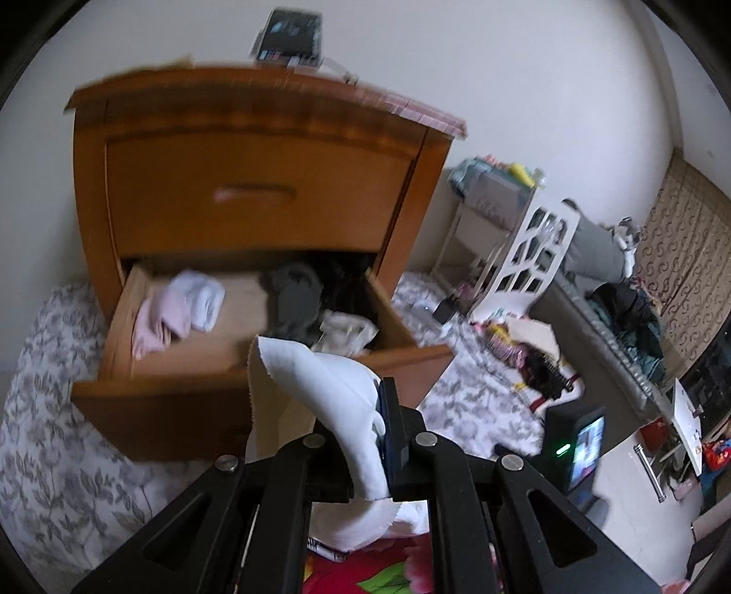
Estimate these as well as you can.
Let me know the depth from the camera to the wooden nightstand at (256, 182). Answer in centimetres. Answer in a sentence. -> From the viewpoint of this photo, the wooden nightstand at (256, 182) is 28.1 centimetres away.
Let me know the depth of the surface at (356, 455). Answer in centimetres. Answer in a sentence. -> From the viewpoint of this photo, the surface at (356, 455) is 7.1 centimetres away.
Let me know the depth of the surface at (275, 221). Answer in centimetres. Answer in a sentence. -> From the viewpoint of this photo, the surface at (275, 221) is 32.6 centimetres away.
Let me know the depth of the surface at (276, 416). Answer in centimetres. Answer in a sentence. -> From the viewpoint of this photo, the surface at (276, 416) is 10.6 centimetres away.
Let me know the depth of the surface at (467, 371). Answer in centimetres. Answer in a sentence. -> From the viewpoint of this photo, the surface at (467, 371) is 68.1 centimetres away.
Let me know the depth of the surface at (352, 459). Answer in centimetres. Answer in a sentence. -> From the viewpoint of this photo, the surface at (352, 459) is 7.1 centimetres away.
